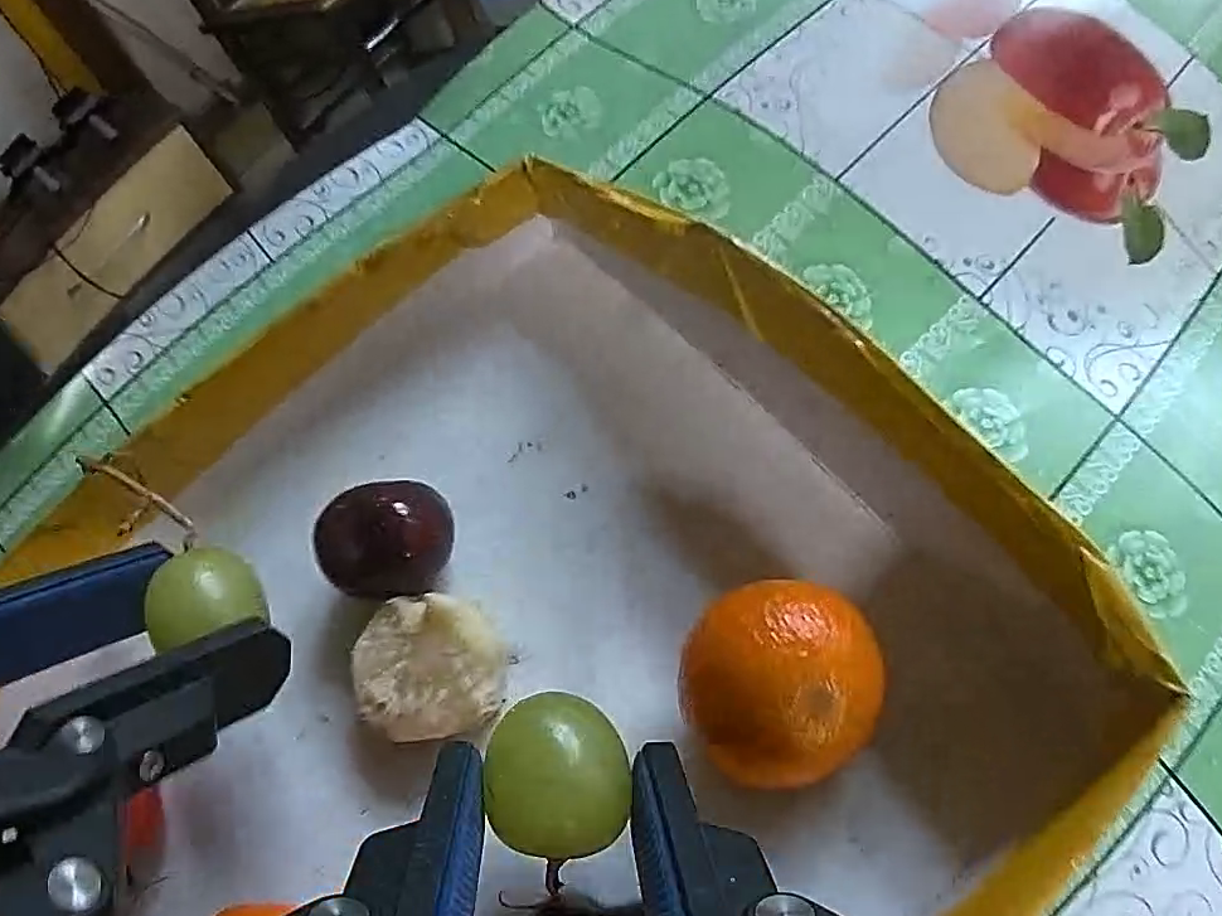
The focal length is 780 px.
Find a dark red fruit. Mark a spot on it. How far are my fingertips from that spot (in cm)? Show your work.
Where the fingertips would meet: pixel (547, 784), depth ≈ 12.9 cm
Dark red fruit: pixel (384, 537), depth ≈ 15.4 cm
Forward = object depth − fingertip depth = 15.4 − 12.9 = 2.5 cm
Right of the fingertips ≈ -3.2 cm
Down from the fingertips ≈ -4.3 cm
Total distance = √(forward² + right² + down²) = √(2.5² + (-3.2)² + (-4.3)²) = 5.9 cm
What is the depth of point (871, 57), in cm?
17.5
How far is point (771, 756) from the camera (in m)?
0.12
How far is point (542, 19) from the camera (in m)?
0.21
